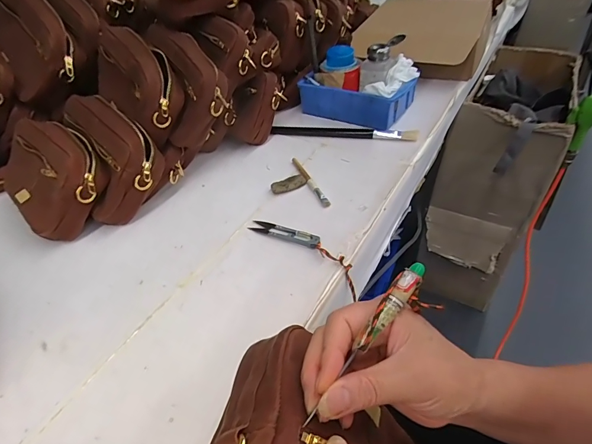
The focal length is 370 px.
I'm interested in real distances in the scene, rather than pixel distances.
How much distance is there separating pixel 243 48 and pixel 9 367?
0.506 metres

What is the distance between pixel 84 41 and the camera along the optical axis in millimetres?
605

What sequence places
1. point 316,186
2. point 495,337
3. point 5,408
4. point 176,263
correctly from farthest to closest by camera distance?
point 495,337 > point 316,186 > point 176,263 > point 5,408

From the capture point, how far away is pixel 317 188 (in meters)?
0.541

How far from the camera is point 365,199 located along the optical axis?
1.686 ft

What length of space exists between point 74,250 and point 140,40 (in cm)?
31.5

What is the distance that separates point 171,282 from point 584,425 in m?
0.404

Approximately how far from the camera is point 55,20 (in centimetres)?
57.0

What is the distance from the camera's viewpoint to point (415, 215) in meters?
0.889

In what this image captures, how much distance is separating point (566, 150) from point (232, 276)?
0.798m

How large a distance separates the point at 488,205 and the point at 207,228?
851 millimetres

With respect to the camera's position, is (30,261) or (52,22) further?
(52,22)

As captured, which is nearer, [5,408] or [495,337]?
[5,408]

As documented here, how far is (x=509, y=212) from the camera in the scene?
99.7 cm

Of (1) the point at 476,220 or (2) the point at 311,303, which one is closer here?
(2) the point at 311,303

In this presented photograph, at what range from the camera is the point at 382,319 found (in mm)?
220

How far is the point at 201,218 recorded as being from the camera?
0.534m

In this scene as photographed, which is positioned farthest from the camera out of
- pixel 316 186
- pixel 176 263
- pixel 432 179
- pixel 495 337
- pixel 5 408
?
pixel 495 337

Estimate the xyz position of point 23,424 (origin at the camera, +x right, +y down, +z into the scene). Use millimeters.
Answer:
(-249, 185, 334)

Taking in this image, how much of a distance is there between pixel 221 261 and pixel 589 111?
0.793 metres

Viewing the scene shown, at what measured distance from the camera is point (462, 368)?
224 mm

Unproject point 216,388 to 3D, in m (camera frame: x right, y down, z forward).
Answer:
(-0.073, 0.153, 0.336)

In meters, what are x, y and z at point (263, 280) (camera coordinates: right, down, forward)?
(-0.039, 0.069, 0.430)
